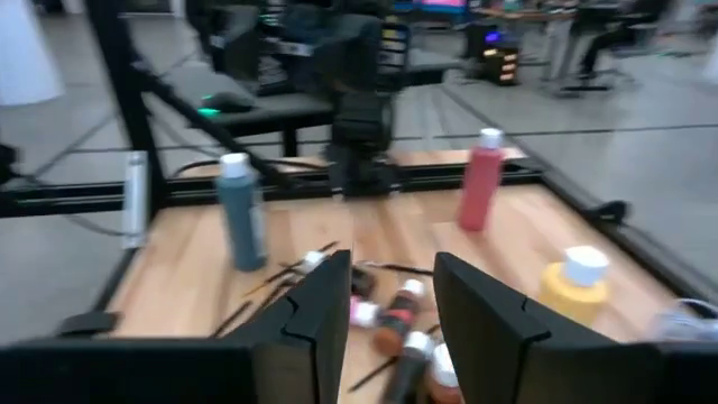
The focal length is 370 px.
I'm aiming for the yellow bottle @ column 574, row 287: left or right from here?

My answer: right.

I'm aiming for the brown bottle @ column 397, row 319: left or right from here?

My answer: right.

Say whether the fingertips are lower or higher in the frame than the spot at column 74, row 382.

The fingertips are higher in the frame.

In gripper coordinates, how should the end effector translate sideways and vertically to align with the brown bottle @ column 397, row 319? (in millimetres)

It's 32 millimetres right and 204 millimetres down.

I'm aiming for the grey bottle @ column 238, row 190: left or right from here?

My answer: left.

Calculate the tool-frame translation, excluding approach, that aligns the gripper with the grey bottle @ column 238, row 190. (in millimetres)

Go 155 millimetres left and 83 millimetres down.

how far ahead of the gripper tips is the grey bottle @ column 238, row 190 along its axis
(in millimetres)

It's 318 millimetres.

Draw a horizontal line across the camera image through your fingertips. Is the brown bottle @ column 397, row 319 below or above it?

The brown bottle @ column 397, row 319 appears below the fingertips in the camera image.

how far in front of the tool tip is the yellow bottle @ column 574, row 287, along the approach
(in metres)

It's 0.159 metres.

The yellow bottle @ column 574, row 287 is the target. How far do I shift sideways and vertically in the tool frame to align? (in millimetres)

Move 167 millimetres right and 114 millimetres down.

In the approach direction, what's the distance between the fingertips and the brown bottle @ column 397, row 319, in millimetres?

The brown bottle @ column 397, row 319: 234 millimetres.

